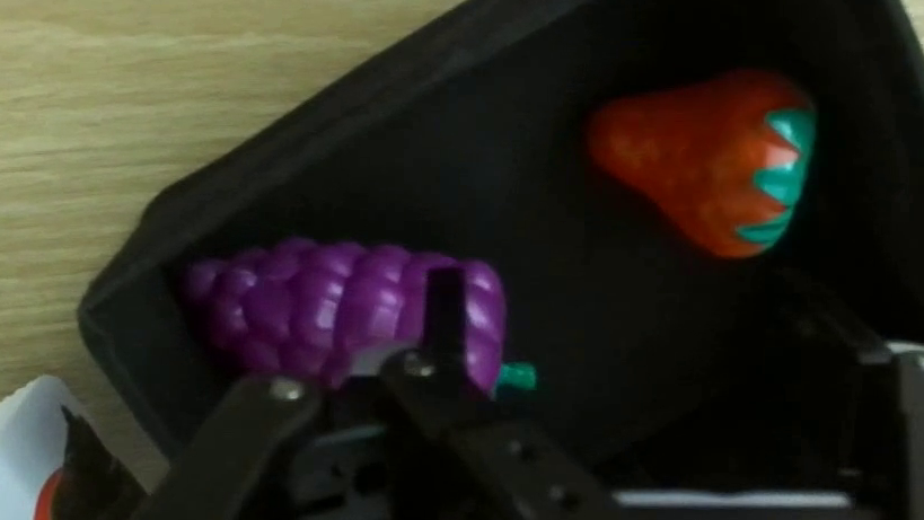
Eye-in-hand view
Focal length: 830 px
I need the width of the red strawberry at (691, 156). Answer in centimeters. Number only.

4.2

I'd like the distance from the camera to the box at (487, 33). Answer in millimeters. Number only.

154

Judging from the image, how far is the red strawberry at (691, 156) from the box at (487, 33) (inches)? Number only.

2.4

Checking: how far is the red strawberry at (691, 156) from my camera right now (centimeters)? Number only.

18.7

